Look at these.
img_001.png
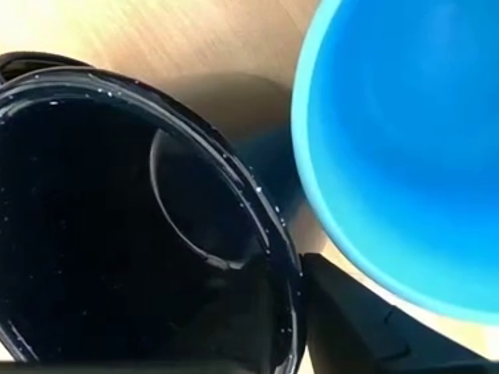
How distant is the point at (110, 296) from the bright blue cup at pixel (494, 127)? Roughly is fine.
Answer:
Approx. 15 cm
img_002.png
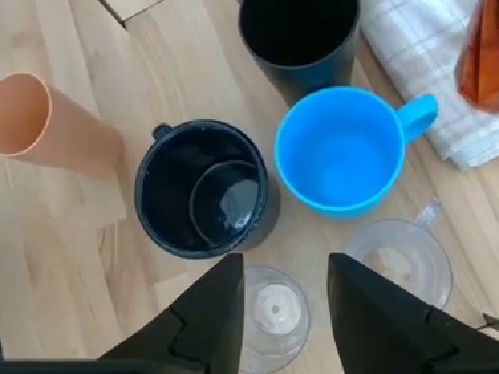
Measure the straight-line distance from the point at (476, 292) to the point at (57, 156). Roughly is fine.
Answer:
Approx. 40 cm
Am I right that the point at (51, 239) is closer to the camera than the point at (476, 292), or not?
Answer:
No
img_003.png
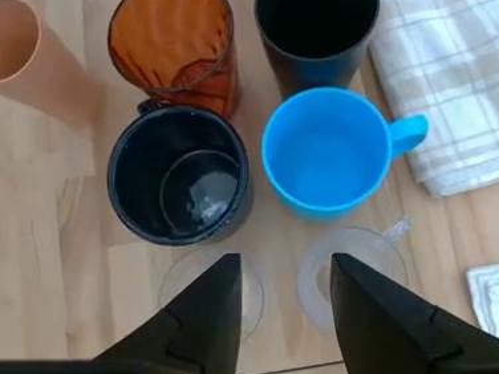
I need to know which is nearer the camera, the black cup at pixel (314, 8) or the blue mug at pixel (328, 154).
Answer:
The black cup
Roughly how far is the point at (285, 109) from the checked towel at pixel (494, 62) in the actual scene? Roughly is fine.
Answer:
Approx. 22 cm
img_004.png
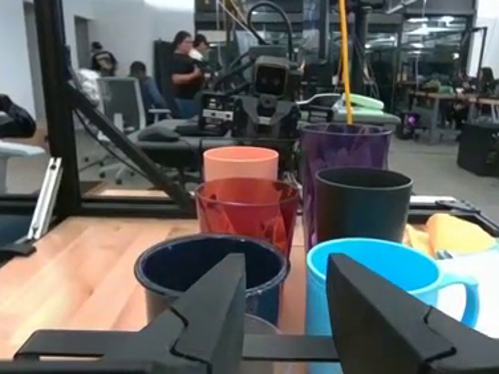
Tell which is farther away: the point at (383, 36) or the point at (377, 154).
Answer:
The point at (383, 36)
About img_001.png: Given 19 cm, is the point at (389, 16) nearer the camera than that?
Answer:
Yes
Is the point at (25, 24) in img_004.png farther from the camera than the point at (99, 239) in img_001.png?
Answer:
Yes
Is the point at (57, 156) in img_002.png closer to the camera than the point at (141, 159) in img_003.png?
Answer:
No
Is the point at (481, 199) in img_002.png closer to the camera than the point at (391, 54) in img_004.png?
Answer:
Yes
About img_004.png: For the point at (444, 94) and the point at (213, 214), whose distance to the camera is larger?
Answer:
The point at (444, 94)
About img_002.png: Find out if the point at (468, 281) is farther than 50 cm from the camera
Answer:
No
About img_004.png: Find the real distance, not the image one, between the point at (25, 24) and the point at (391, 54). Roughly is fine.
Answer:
Approx. 465 cm
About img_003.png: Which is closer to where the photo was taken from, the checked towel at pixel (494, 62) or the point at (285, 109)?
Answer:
The point at (285, 109)
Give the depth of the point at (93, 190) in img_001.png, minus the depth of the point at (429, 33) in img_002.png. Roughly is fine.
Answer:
-23 cm
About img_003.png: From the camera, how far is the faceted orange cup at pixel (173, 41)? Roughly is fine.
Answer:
Approx. 35 cm
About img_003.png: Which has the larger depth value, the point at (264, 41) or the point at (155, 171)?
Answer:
The point at (155, 171)
